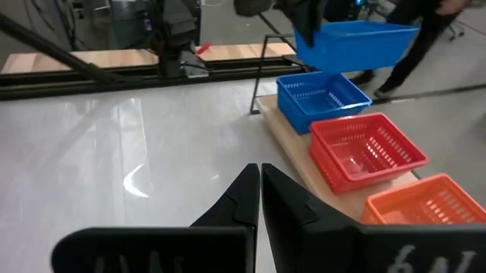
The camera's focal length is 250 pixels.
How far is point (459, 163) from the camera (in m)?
1.785
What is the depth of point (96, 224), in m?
0.344
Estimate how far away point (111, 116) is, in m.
0.492
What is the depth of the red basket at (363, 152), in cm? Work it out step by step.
Actual span ~ 16.1 cm
Edges: (314, 161), (405, 137)
Apparent span = sqrt((405 - 314)**2 + (161 - 137)**2) = 94 px
Depth = focal length * actual span / apparent span = 250 * 16.1 / 94 = 42.8 cm
